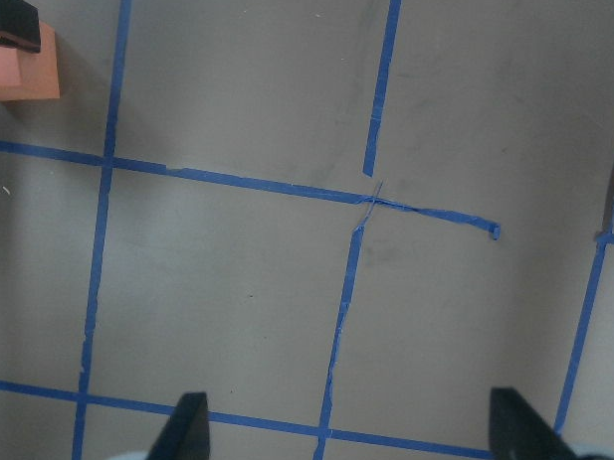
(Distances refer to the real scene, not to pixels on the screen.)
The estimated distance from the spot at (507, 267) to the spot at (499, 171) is 9.4 centimetres.
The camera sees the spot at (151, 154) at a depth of 43.5 centimetres.
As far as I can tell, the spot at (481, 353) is 45.7 centimetres from the camera.
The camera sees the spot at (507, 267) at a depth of 44.7 centimetres.
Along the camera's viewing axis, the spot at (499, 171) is 43.7 centimetres out.
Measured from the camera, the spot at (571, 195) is 43.9 centimetres away.
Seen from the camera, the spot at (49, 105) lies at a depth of 43.1 centimetres.
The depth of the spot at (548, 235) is 44.3 centimetres.
